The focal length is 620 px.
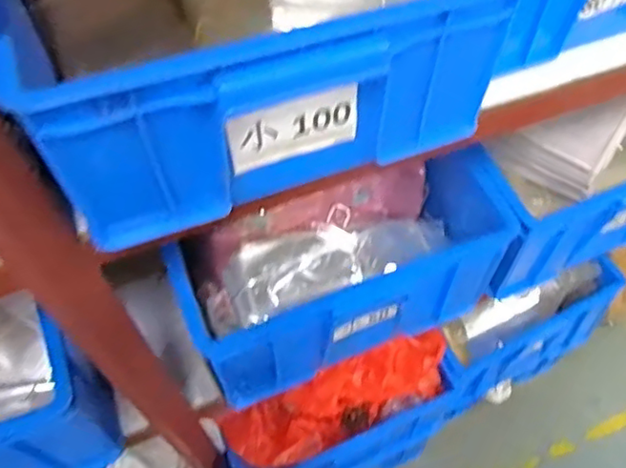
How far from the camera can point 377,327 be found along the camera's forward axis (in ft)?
2.816

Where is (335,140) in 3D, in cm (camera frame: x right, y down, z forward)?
(1.9, -7.3, 48.3)

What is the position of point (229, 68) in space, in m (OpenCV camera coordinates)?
(-0.049, -0.099, 0.376)

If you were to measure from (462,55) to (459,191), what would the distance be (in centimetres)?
42.9

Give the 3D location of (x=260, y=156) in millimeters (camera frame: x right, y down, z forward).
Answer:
(-38, -57, 463)

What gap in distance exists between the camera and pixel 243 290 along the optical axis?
0.795 meters

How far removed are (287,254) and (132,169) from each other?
381 mm

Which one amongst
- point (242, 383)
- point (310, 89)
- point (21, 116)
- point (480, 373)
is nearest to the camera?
point (21, 116)

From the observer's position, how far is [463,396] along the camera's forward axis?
121.8cm

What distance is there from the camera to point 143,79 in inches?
14.22

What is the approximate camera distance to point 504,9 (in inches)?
16.75

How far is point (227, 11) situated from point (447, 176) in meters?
0.452

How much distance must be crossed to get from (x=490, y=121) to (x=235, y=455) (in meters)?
0.680

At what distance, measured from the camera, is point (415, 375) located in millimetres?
1054

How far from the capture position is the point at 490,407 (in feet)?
4.685

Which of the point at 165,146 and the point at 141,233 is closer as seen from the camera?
the point at 165,146

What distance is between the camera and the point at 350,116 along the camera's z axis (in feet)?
1.529

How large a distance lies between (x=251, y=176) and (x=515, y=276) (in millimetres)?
541

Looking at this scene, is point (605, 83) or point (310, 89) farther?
point (605, 83)

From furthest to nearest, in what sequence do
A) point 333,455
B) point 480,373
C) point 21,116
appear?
point 480,373
point 333,455
point 21,116

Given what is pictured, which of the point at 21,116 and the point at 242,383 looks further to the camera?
the point at 242,383

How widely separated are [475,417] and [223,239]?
2.935 ft

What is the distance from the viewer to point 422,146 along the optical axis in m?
0.522
